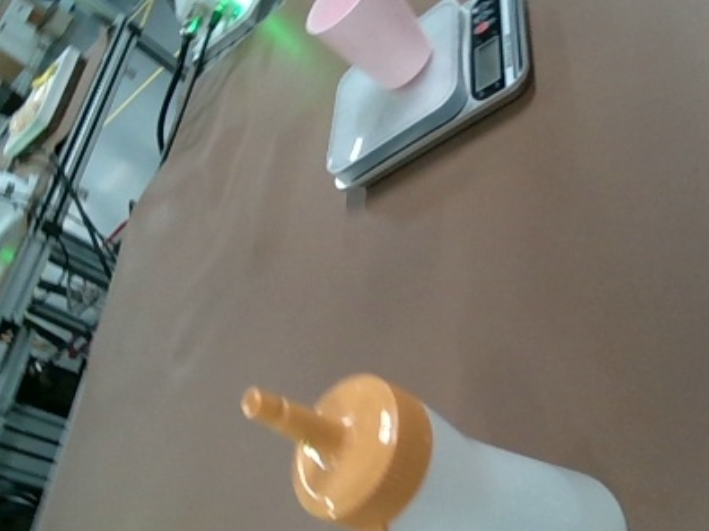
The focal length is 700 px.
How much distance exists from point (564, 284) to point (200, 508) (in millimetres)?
360

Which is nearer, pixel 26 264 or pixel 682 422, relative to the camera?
pixel 682 422

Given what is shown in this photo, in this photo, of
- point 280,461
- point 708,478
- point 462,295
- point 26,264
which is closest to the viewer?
point 708,478

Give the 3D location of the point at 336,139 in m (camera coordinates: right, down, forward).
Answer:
(-0.015, -0.113, 0.644)

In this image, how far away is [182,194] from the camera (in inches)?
38.25

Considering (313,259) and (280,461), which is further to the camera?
(313,259)

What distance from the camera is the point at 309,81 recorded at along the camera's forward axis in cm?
85.6

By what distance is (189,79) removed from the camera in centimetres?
120.2

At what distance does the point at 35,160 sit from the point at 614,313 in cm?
180.1

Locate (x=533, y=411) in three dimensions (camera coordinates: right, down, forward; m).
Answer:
(0.103, 0.084, 0.385)

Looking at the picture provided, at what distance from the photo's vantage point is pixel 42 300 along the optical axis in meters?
1.682

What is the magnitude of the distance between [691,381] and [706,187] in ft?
0.385

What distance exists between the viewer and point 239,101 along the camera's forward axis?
991 millimetres

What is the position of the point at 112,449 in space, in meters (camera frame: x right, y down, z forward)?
(-0.255, 0.196, 0.749)

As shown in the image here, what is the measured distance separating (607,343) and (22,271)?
1.486 meters

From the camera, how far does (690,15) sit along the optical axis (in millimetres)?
451

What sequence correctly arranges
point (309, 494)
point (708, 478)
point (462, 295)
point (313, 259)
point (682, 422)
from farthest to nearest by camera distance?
point (313, 259) > point (462, 295) > point (682, 422) > point (708, 478) > point (309, 494)

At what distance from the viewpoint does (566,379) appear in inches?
14.96

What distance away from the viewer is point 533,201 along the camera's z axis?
471mm

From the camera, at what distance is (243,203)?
0.818m

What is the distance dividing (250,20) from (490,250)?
79.1cm

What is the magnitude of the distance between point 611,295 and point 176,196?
0.721m

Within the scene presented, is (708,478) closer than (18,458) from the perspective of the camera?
Yes
